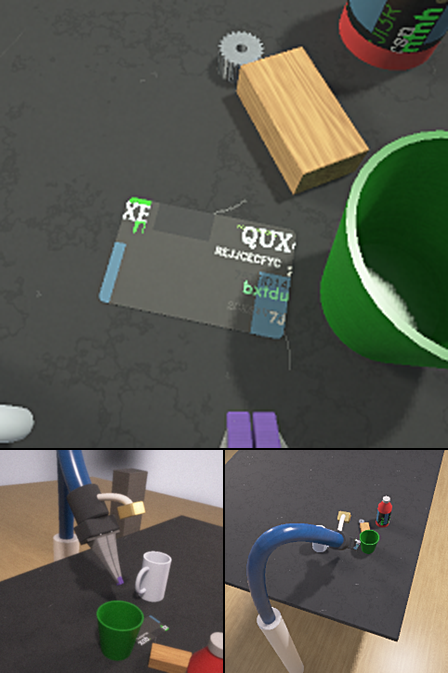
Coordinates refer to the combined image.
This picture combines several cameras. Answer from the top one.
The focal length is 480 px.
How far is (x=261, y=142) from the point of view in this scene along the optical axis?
26.3 centimetres

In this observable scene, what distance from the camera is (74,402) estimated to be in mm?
208

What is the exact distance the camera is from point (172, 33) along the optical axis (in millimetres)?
288

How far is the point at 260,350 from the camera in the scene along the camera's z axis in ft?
0.728

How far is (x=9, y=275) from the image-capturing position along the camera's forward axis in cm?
22.5

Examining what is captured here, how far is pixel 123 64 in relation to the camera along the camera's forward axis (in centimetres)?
27.6

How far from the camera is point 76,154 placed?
0.825 feet

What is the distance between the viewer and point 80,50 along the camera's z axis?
278 mm

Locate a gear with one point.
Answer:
[237, 54]

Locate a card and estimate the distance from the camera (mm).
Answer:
(201,269), 233 mm

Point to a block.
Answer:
(300,120)
